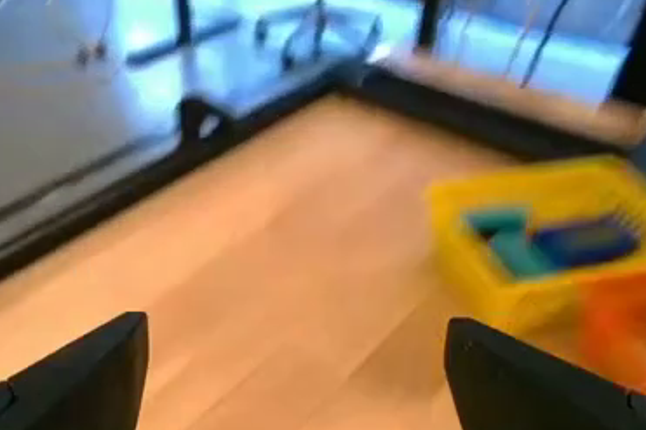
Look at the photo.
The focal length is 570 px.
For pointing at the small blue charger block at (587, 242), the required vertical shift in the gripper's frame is down.
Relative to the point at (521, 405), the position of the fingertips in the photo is higher.
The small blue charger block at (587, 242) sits 367 mm from the gripper's fingertips.
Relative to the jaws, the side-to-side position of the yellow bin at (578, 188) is 246 mm right.
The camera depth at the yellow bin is 429 mm.
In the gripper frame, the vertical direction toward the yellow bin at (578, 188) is down.
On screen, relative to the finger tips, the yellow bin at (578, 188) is higher.
